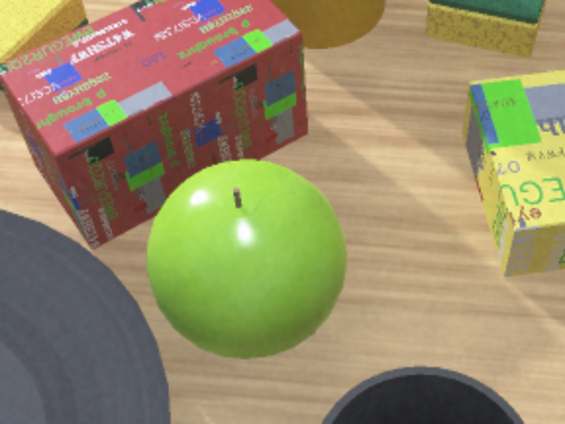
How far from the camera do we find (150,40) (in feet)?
1.47

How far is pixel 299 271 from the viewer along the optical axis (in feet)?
1.25

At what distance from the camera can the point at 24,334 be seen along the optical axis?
44.0 centimetres

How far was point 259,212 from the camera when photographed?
384mm

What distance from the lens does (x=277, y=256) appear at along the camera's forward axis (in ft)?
1.24
